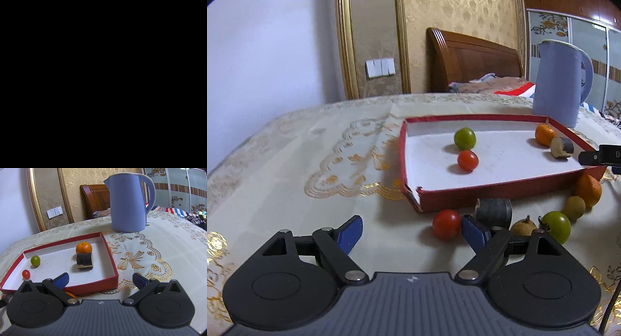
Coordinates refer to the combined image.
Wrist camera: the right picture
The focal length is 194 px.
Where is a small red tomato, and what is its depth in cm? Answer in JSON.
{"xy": [467, 160], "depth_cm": 23.5}
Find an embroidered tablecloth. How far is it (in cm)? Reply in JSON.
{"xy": [298, 165], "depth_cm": 28.6}
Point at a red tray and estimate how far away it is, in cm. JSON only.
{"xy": [497, 187], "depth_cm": 17.2}
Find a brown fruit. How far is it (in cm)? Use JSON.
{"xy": [521, 228], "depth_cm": 13.9}
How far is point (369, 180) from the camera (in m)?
0.236
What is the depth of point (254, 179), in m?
0.257
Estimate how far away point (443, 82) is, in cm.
115.7
